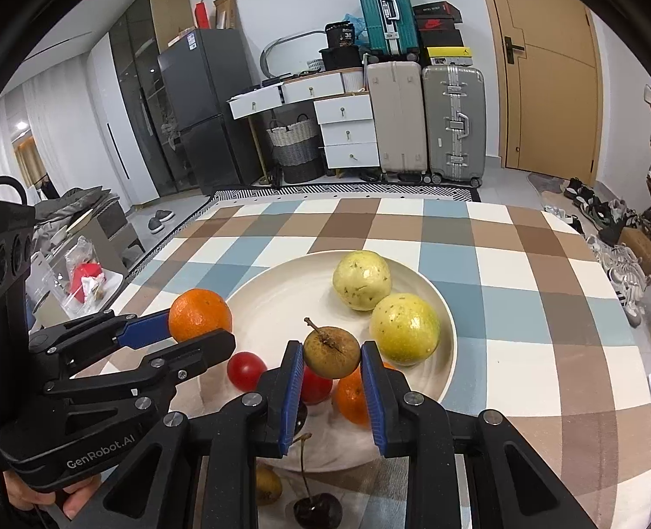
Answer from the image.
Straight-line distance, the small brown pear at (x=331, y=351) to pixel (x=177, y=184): 3.3 metres.
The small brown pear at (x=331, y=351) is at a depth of 0.1 metres.
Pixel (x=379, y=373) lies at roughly 0.1 metres from the camera.
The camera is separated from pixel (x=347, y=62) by 1.4 metres.
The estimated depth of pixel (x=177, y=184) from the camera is 2.7 metres.
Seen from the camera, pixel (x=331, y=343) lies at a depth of 0.1 metres.
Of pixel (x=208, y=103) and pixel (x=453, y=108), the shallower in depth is pixel (x=453, y=108).
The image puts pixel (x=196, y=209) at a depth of 2.1 metres.
